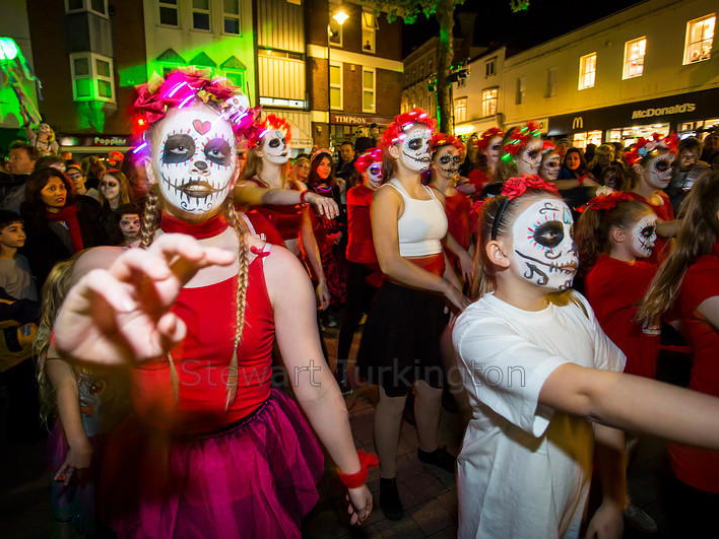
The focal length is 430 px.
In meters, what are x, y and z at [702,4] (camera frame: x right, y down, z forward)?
(10.74, -8.32, 13.64)

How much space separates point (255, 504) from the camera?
1.41 meters

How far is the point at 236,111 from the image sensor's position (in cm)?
153

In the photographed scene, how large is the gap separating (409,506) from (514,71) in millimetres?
24739

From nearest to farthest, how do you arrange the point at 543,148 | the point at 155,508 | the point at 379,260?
the point at 155,508 → the point at 379,260 → the point at 543,148

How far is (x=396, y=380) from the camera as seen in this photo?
8.40 feet

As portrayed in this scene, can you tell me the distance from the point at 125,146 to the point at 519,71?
19292 millimetres

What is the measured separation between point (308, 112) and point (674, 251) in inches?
784

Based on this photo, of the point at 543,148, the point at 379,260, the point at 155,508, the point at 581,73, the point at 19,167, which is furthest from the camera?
the point at 581,73

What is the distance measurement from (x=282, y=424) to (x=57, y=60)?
62.6 feet

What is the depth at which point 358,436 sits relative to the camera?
340 centimetres

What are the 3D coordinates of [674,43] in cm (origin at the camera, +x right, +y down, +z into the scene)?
(1064, -765, 1467)

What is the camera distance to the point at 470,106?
27.4 metres

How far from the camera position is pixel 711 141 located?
7361mm

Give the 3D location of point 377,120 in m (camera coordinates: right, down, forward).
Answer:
(0.95, -8.08, 23.21)

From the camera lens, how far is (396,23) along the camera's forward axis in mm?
23347

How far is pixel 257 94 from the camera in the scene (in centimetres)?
1827

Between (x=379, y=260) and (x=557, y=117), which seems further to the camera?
(x=557, y=117)

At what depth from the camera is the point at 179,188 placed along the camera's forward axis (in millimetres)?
1384

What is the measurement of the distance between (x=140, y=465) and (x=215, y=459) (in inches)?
10.0

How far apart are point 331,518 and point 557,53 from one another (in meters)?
22.6

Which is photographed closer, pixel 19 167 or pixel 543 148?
pixel 543 148

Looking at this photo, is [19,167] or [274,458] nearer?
[274,458]
